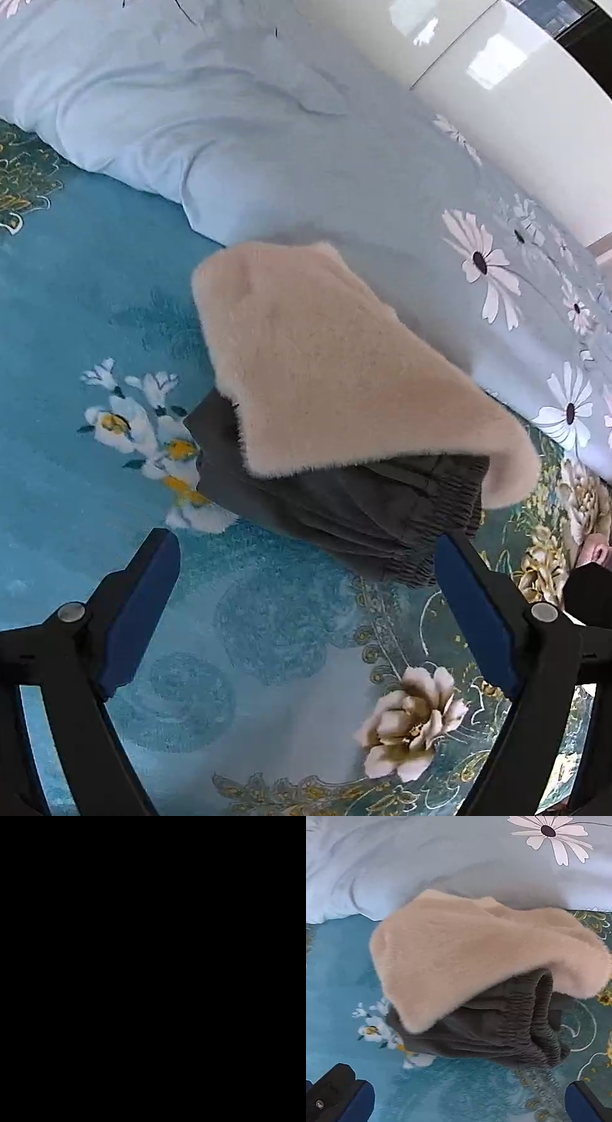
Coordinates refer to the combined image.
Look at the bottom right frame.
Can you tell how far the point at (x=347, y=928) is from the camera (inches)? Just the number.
17.4
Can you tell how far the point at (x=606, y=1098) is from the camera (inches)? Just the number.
10.4
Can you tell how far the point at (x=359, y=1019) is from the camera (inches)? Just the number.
14.6
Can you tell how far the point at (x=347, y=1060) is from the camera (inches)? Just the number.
13.5
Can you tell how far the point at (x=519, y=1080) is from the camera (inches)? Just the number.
11.9
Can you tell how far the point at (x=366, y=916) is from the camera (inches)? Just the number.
17.6
